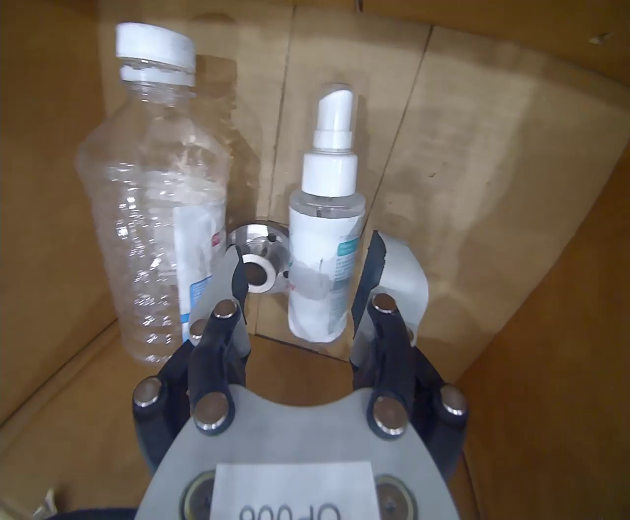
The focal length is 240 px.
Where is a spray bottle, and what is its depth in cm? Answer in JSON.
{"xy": [321, 256], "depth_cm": 11.7}
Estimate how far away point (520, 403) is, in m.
0.122
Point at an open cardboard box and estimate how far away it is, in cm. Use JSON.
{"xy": [493, 146], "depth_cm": 10.6}
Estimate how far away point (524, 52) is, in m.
0.085
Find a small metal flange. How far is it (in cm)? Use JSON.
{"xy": [259, 261], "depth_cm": 14.2}
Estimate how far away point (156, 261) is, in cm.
11.7
